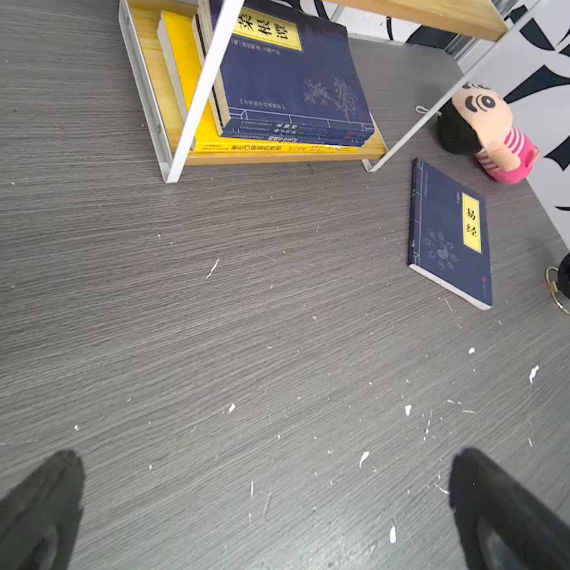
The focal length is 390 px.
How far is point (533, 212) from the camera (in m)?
0.691
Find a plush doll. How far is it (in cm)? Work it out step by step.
Location: (474, 129)
Endpoints: (444, 105), (535, 160)
Span in pixels = sqrt((535 - 444)^2 + (160 - 105)^2) = 106 px
True span: about 17.3 cm
Distance = focal length * true span / span in pixels = 390 * 17.3 / 106 = 63.7 cm
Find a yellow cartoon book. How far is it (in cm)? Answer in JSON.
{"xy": [175, 26], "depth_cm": 38.4}
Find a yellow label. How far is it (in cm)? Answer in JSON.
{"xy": [470, 208], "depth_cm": 57.8}
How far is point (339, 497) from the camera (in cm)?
32.9
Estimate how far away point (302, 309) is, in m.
0.389
